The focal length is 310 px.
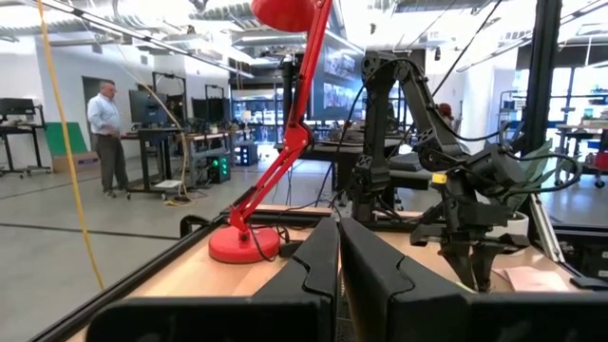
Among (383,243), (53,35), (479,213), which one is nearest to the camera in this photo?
(383,243)

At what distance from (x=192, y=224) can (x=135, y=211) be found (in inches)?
128.71

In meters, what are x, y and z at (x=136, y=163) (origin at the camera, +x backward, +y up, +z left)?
(-5.298, 0.181, 2.946)

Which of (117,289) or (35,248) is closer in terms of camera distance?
(117,289)

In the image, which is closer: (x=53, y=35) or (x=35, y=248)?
(x=35, y=248)

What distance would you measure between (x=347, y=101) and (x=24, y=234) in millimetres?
3296

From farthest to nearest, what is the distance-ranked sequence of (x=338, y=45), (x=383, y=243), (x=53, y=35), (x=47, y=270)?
(x=53, y=35) > (x=47, y=270) > (x=338, y=45) > (x=383, y=243)

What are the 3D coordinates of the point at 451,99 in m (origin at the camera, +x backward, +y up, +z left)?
(-4.727, 1.160, -2.245)

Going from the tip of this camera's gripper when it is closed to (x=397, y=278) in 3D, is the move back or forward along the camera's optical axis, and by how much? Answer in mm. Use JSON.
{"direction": "back", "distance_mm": 46}

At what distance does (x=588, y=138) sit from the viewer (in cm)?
391.6

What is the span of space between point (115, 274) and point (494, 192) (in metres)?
2.45

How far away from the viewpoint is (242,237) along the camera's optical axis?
1.979 feet

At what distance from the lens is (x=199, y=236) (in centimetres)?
68.3

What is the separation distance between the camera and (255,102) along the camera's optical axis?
5.08 meters

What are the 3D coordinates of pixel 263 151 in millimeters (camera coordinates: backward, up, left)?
(-5189, 384, 720)

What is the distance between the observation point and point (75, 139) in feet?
17.04

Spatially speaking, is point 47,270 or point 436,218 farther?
point 47,270

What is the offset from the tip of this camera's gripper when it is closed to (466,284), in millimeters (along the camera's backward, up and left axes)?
(-363, -152, -239)

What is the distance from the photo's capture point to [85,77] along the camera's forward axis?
5132 mm

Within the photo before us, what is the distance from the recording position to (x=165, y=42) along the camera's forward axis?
4931 millimetres

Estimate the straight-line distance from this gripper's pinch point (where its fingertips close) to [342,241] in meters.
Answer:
0.01

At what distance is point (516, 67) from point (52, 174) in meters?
7.64

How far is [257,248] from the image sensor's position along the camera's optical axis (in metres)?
0.58

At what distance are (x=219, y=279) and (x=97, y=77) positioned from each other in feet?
19.89

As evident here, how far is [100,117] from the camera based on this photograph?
3.83 m

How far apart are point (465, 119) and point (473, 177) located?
470.6cm

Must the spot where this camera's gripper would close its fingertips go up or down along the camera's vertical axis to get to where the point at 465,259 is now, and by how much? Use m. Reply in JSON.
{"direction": "down", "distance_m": 0.116}
